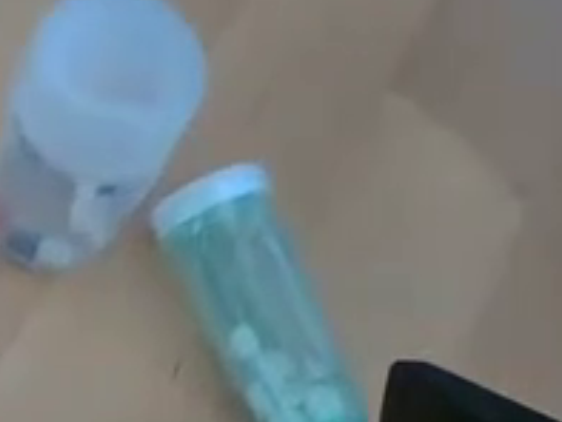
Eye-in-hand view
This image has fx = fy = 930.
Now determine: the white cap at (101, 126) or the surface at (320, 238), which is farther from the camera? Answer: the surface at (320, 238)
Depth reading at the surface at (186, 409)? Answer: 20.5 cm
How far from the camera would you say the surface at (532, 192) is? Answer: 27.8 cm
Depth reading at the surface at (144, 229)? Answer: 21.9 cm
What depth would a depth sensor at the camera report for the surface at (212, 192)? Answer: 20.7 cm
Distance of the surface at (212, 192) relative to the white cap at (101, 126)? Answer: 5.3 cm
Is the surface at (226, 152) nearer the camera than the surface at (112, 166), or is it the reverse? Answer: the surface at (112, 166)
